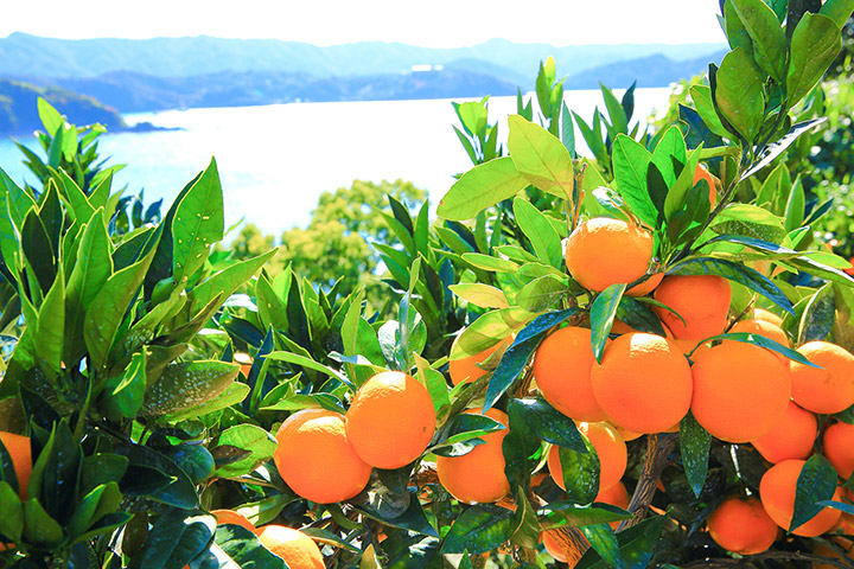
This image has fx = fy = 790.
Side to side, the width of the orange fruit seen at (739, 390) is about 7 centimetres.
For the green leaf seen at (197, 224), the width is 4 centimetres.
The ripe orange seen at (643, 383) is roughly 7 centimetres across.
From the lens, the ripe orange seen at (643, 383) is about 54 centimetres away.
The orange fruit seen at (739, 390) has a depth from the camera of 57 centimetres.
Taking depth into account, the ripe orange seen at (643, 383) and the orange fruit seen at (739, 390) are 8 centimetres apart.
